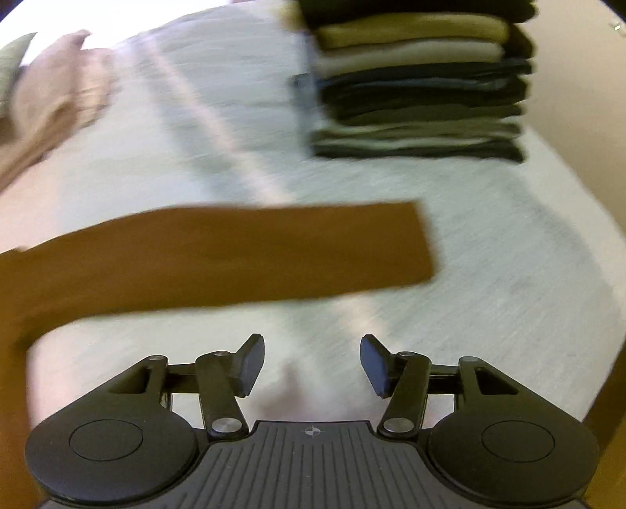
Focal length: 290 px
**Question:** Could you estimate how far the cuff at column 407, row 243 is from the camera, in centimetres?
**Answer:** About 27.9 centimetres

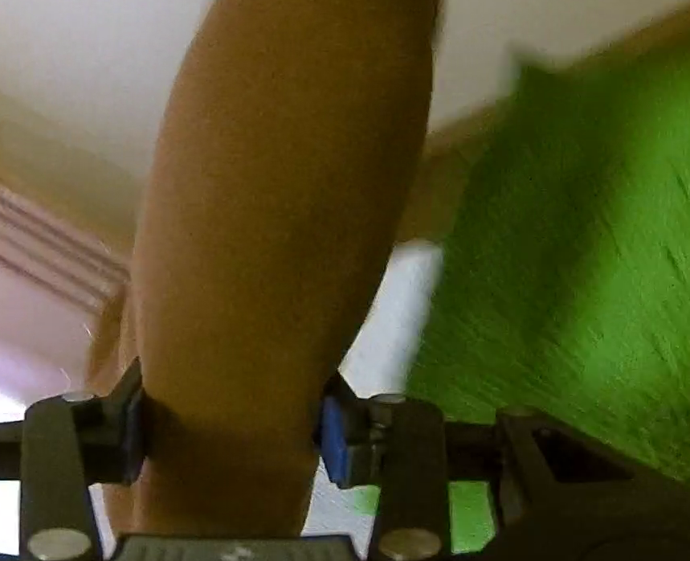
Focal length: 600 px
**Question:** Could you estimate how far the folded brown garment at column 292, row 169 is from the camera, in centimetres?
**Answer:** About 11.1 centimetres

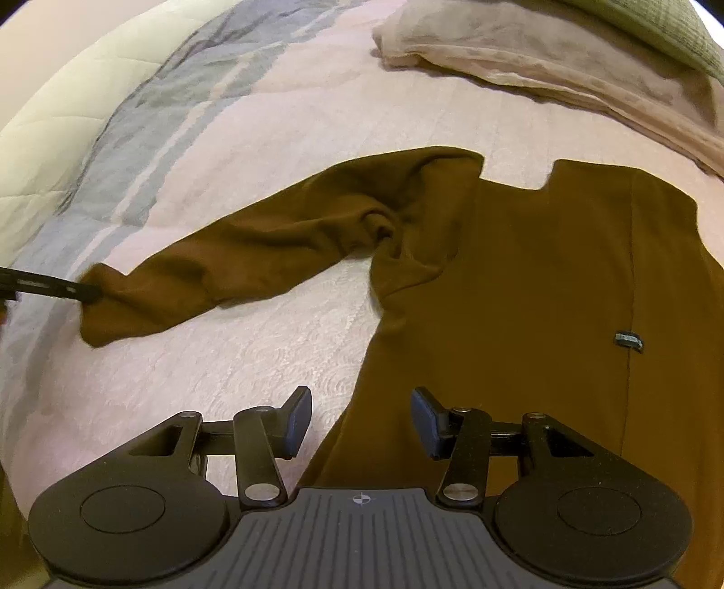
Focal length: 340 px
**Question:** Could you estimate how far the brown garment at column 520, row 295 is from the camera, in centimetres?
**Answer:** About 21.2 centimetres

